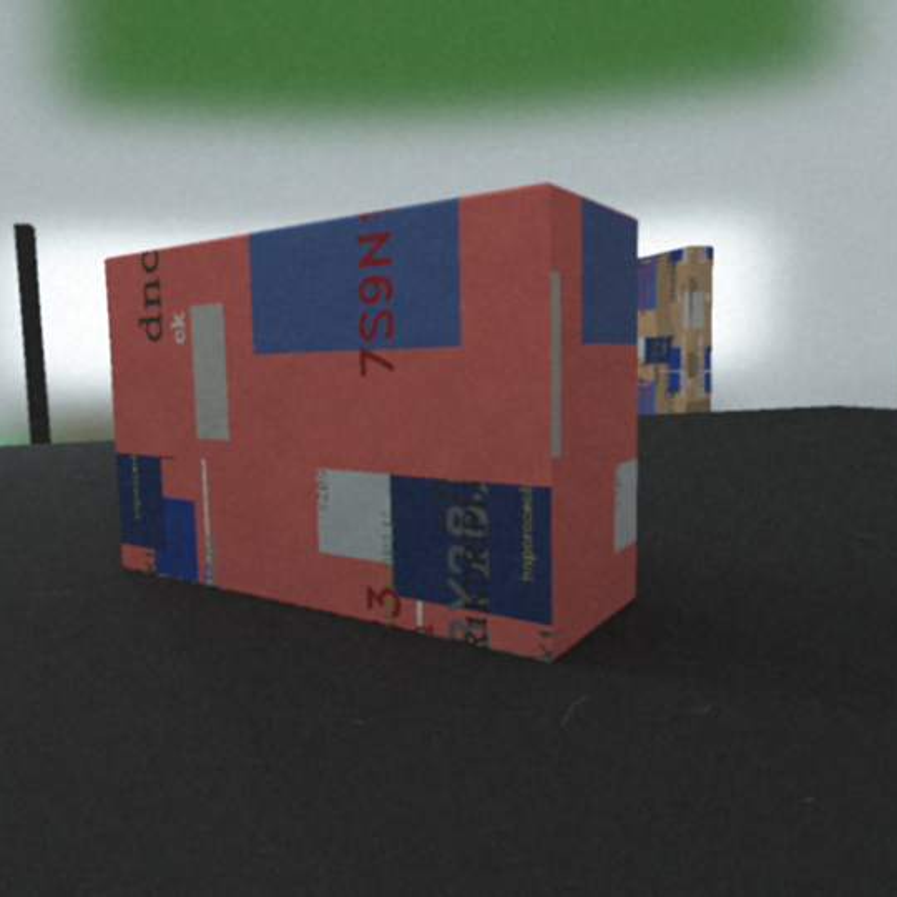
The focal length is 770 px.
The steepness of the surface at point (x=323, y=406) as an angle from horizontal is 90 deg.
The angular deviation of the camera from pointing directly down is 84 deg.
